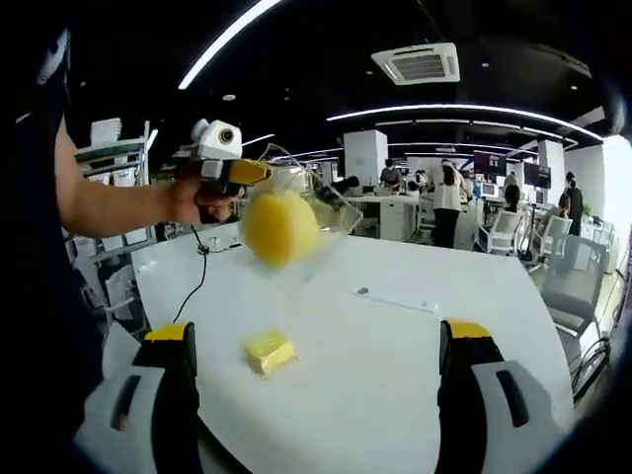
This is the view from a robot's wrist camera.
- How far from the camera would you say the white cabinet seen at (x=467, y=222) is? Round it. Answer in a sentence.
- The white cabinet seen at (x=467, y=222) lies at roughly 239 cm from the camera.
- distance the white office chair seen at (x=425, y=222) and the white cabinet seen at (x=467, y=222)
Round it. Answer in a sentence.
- The vector from the white office chair seen at (x=425, y=222) to the white cabinet seen at (x=467, y=222) has a length of 72 cm.
